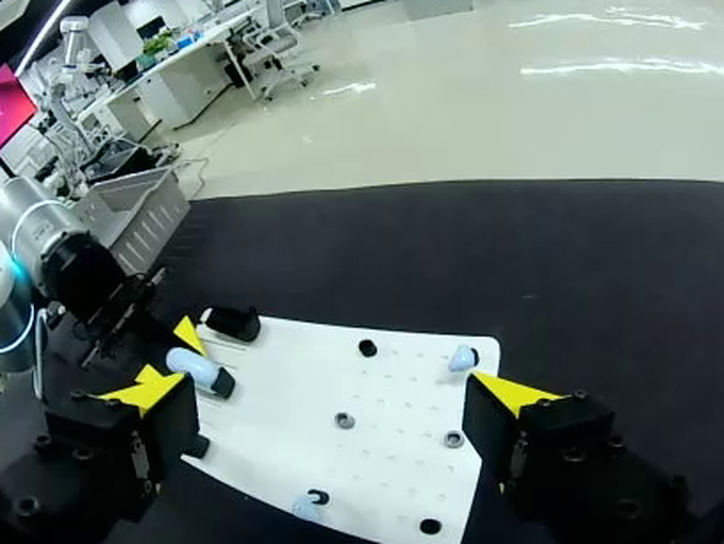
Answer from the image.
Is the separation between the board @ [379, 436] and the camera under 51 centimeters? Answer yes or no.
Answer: yes
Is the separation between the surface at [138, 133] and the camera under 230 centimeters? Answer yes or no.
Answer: no
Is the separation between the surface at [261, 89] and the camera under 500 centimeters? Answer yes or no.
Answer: yes
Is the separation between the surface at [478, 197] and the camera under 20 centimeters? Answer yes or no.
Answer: no
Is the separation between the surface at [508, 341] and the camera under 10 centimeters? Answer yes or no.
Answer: no
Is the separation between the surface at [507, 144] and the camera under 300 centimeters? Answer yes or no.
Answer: yes
